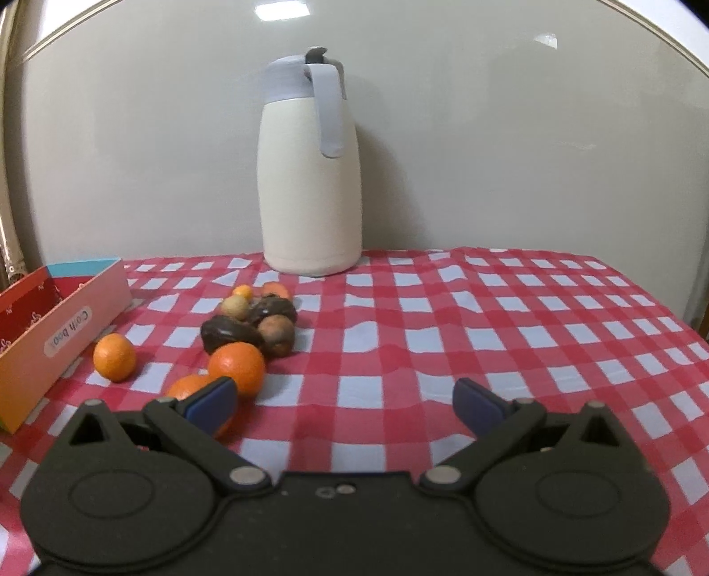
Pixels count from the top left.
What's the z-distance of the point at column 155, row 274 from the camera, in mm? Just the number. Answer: 422
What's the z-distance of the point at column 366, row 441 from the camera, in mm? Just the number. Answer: 181
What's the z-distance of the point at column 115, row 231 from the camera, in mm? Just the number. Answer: 518
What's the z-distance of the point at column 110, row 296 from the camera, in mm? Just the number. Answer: 298
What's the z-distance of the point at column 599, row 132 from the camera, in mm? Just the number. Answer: 432
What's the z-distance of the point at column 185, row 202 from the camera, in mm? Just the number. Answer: 500
